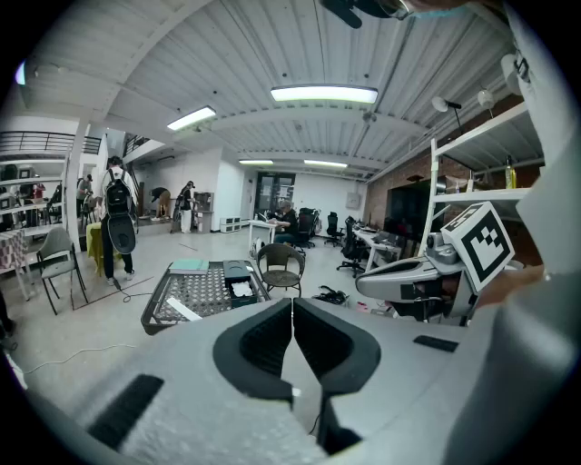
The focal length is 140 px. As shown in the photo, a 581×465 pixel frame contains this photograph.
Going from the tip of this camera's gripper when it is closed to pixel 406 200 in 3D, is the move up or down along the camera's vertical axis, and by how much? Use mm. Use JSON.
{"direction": "up", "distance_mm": 490}

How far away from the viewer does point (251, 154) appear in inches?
168.44

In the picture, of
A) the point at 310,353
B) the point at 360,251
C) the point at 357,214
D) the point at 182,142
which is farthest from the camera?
the point at 357,214

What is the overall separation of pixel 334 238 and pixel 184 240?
489.0 centimetres

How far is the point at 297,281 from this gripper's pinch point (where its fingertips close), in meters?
1.349

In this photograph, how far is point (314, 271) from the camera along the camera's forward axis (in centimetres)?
256.3

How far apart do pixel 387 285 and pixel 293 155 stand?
4.567m

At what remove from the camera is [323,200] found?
193.65 inches

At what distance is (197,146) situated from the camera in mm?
3531

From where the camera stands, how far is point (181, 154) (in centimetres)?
396.1

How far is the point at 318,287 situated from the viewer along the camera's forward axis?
2020mm

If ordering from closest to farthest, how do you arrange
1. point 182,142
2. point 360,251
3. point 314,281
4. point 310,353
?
point 310,353 → point 314,281 → point 360,251 → point 182,142

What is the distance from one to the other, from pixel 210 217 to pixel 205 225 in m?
0.308

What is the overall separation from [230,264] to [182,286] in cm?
32.1

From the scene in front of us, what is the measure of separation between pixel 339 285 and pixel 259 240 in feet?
5.616

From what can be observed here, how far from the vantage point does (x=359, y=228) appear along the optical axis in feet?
10.918

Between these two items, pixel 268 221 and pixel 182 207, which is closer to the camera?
pixel 268 221

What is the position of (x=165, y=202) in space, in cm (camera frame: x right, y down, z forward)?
(-424.3, -100.8, 362.1)

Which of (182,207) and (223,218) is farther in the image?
(223,218)

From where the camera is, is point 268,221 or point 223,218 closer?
point 268,221

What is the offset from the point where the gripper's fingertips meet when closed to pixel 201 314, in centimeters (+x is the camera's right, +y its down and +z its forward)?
(-40.5, 31.2, 37.6)

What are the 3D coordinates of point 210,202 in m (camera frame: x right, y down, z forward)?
(-2.603, -0.957, 3.974)

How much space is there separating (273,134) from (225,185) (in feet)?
7.766

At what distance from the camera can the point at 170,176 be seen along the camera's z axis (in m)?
4.109

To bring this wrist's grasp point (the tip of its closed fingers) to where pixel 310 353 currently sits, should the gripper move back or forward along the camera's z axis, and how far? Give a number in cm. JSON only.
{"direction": "back", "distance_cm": 3.4}

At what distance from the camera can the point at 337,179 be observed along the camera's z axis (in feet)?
15.639

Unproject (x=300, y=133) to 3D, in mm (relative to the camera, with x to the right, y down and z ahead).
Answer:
(200, -2310, 2794)
